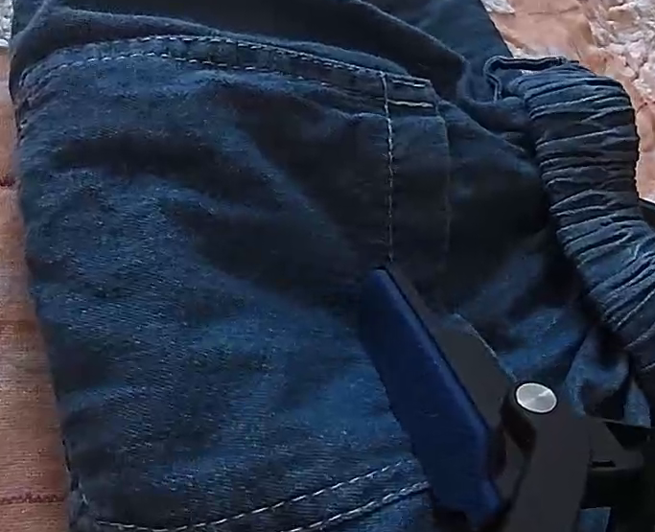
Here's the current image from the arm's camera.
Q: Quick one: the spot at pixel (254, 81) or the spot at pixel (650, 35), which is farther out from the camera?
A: The spot at pixel (650, 35).
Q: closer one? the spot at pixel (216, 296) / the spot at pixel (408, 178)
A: The spot at pixel (216, 296).
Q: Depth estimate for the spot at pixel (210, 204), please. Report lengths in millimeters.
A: About 102 mm.
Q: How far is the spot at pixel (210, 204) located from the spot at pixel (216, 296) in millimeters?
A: About 17 mm.
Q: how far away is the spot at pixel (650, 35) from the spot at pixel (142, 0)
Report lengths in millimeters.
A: About 431 mm.
